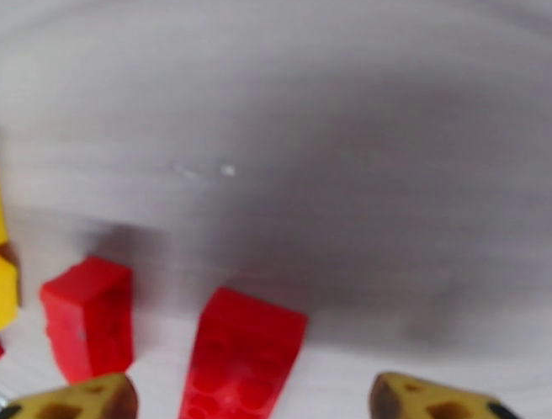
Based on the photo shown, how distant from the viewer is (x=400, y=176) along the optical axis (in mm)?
96

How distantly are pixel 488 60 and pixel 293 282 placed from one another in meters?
0.09

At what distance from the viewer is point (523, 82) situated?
0.08 m

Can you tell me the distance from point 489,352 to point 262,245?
0.09m

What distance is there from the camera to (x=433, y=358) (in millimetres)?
108

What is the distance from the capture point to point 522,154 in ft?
0.29

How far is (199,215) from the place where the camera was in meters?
0.11

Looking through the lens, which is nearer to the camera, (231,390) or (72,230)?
(231,390)

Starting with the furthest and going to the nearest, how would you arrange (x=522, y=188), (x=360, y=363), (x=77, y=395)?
(x=360, y=363) > (x=522, y=188) > (x=77, y=395)

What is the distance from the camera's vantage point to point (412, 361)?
0.11 m

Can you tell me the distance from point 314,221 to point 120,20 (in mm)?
94

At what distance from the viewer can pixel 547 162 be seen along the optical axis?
86mm

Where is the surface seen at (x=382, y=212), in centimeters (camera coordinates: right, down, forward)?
(3.1, 0.1, 10.0)

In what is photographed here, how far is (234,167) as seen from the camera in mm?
104

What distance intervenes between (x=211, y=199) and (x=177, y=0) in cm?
6.6

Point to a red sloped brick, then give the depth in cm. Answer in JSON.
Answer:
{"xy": [239, 370], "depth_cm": 9.7}

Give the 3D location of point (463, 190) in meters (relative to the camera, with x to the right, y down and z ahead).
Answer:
(0.056, -0.006, 0.094)
